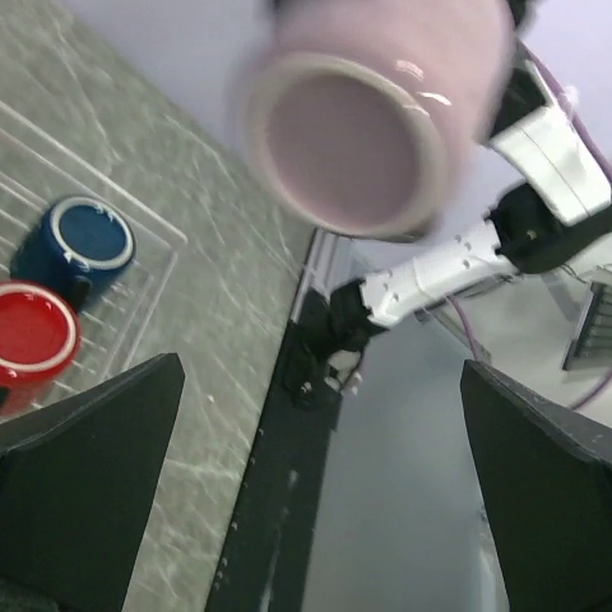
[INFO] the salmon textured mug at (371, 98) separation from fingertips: 0.086 m.
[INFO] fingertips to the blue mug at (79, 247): 0.361 m.
